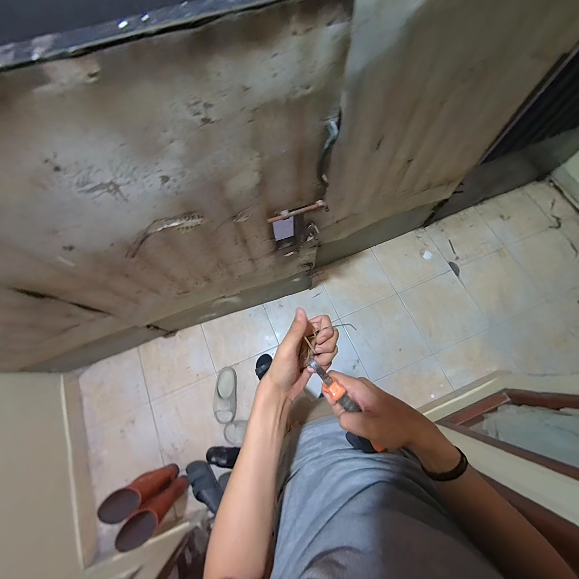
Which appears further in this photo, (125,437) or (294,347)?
(125,437)

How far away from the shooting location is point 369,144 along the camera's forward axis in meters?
0.815

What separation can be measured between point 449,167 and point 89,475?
243.9cm

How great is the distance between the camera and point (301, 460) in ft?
1.494

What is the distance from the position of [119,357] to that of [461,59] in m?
2.071

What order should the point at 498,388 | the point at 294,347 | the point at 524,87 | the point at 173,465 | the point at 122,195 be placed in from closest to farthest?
the point at 294,347 → the point at 122,195 → the point at 524,87 → the point at 498,388 → the point at 173,465

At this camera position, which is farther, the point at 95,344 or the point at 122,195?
the point at 95,344

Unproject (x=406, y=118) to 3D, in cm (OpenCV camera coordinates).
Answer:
(36.1, -52.8, 79.3)

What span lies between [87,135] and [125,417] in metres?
1.600

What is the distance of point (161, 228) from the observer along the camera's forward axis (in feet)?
2.130

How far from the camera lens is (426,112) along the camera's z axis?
81.2 cm

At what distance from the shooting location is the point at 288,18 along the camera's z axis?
1.178 ft

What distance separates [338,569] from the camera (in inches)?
8.96

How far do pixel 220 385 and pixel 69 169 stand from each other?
128.3 cm

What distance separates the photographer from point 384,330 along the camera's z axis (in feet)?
5.162

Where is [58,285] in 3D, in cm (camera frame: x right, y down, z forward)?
(-72.1, -1.2, 80.0)

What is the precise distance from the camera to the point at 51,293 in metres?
0.825

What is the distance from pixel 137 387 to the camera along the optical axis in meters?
1.557

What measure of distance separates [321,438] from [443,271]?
159.9 centimetres

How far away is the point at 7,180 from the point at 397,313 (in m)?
1.677

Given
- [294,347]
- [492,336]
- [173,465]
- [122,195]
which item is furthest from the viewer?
[492,336]

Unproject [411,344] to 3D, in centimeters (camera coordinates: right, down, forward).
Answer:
(73.2, 33.1, 154.4)
